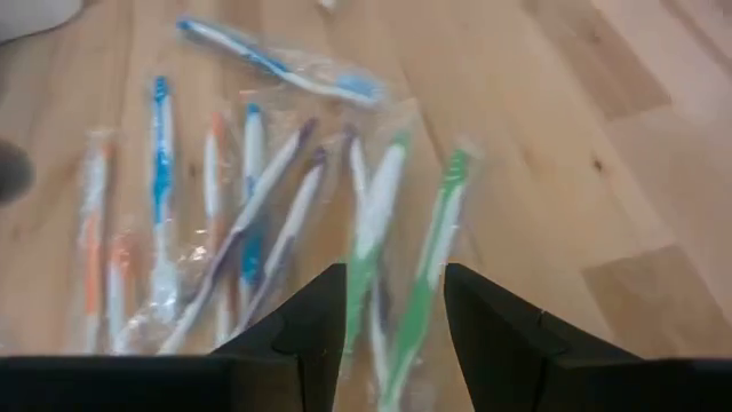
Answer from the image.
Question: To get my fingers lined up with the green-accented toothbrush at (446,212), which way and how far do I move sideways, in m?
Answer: right 0.030 m

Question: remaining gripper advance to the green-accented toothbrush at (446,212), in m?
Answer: 0.085 m

